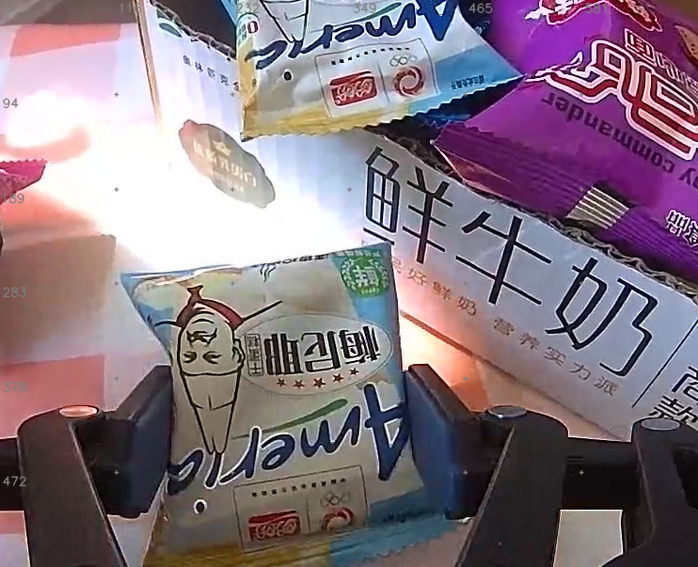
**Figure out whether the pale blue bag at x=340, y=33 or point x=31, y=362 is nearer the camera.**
Between point x=31, y=362 and the pale blue bag at x=340, y=33, the lens is nearest to the pale blue bag at x=340, y=33.

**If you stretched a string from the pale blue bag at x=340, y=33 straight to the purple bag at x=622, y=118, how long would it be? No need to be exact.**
A straight line from the pale blue bag at x=340, y=33 to the purple bag at x=622, y=118 would be 3in long.

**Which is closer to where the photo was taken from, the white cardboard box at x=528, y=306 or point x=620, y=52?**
The nearer to the camera, of the white cardboard box at x=528, y=306 and point x=620, y=52, is point x=620, y=52.

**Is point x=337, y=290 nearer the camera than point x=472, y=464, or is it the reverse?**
Comparing point x=337, y=290 and point x=472, y=464, the smaller distance from the camera belongs to point x=472, y=464.

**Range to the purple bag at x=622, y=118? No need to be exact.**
In camera coordinates, the purple bag at x=622, y=118 has a depth of 5in.

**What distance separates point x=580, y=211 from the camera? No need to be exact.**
By my estimate, point x=580, y=211 is 6in from the camera.

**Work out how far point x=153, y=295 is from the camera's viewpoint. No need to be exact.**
Point x=153, y=295 sits 5in from the camera.

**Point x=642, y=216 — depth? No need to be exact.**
The photo places point x=642, y=216 at a depth of 6in.

